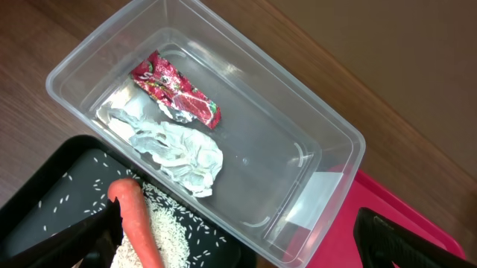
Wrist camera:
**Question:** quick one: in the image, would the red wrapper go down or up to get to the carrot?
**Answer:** down

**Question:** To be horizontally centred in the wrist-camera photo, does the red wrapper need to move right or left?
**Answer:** right

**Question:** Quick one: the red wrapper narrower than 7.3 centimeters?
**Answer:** yes

